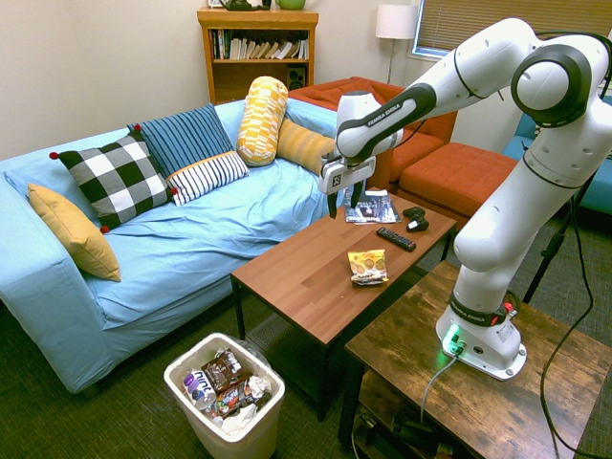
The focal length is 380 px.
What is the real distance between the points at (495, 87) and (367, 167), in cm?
43.9
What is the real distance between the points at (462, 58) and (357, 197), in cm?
51.6
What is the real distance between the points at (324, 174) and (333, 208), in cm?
13.0
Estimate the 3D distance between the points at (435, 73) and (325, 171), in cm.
36.4
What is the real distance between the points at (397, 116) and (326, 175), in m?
0.275
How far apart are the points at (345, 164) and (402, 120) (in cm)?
27.1
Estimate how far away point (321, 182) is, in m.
1.009
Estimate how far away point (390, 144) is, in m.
0.904
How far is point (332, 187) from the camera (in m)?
1.018
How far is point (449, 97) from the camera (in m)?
0.718
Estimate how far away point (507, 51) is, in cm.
63.1
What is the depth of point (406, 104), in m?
0.747
